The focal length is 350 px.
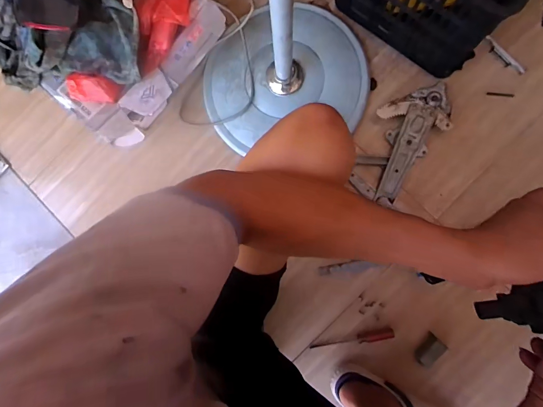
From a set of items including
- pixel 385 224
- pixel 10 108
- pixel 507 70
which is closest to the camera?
pixel 385 224

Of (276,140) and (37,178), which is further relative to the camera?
(37,178)

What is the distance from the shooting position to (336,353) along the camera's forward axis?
815 mm

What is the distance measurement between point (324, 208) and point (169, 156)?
2.135 ft

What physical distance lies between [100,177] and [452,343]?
912 millimetres

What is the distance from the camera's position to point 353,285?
2.641 ft

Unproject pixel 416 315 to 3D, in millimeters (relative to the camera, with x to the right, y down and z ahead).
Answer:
(322, 250, 788)

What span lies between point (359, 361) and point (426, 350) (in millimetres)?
148

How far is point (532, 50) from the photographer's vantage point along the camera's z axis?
2.529 ft

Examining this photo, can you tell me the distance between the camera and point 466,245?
0.963ft

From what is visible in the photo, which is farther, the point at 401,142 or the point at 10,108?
the point at 10,108

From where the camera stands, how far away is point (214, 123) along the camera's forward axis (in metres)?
0.84

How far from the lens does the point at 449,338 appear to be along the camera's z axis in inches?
30.06

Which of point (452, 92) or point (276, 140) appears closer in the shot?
point (276, 140)

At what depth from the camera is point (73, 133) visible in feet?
2.92

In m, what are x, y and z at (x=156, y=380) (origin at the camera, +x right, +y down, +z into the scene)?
(-0.057, 0.088, 0.175)

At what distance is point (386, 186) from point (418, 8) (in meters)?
0.35

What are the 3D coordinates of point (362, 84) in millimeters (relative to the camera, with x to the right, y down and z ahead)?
(205, -269, 798)

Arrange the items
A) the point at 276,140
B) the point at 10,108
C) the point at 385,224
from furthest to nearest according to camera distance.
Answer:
the point at 10,108 > the point at 276,140 > the point at 385,224

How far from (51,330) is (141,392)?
48 mm

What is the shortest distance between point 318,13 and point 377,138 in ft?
1.04

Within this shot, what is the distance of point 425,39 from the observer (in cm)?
73.0

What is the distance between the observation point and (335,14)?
2.745 feet
